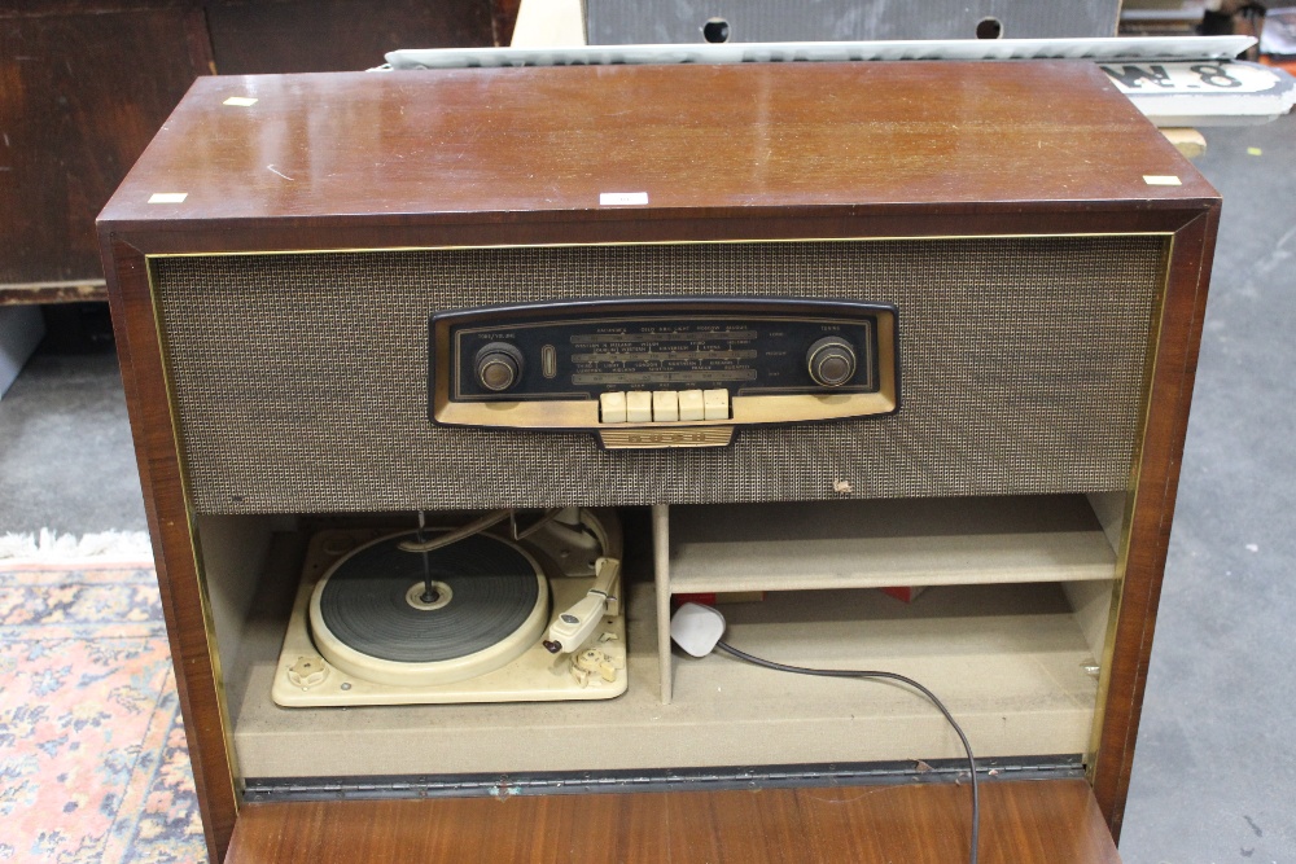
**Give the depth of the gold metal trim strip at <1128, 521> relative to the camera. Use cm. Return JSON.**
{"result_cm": 187.7}

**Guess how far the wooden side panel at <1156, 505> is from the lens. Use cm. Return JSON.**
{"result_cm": 185.6}

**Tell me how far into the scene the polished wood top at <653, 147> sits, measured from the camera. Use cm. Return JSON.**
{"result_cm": 184.8}

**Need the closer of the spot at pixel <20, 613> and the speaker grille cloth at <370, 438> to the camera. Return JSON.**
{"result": "speaker grille cloth at <370, 438>"}

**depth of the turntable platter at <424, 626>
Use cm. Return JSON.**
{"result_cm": 207.8}

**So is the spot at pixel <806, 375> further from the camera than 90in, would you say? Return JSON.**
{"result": false}

